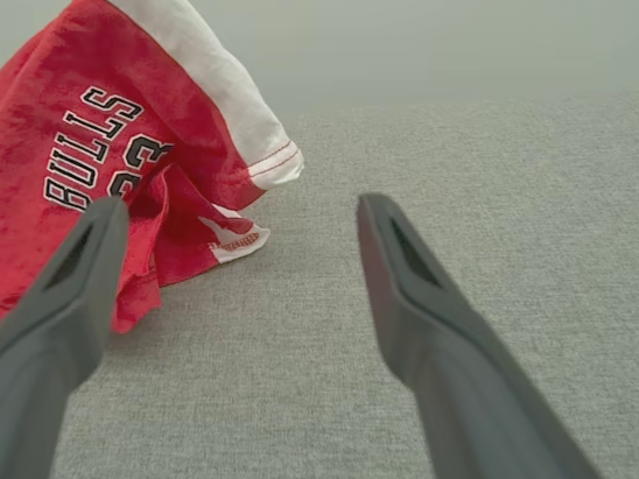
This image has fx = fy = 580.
Quick one: depth of the point at column 246, row 141? Round it. Don't use digits.
twenty-four centimetres
Along the viewing direction, how far away is the point at column 360, row 441? Round it. Don't use digits.
twenty-three centimetres
Can you tell how far the point at column 507, row 266 is from the camera? Round it. Don't use digits.
thirty centimetres
Checking: how far is the point at column 321, row 21 from my camera right now? Round it. Don't use digits.
seventy-three centimetres
What's the distance to the point at column 562, row 134 from the camera position? Round it. Don't use digits.
forty-one centimetres
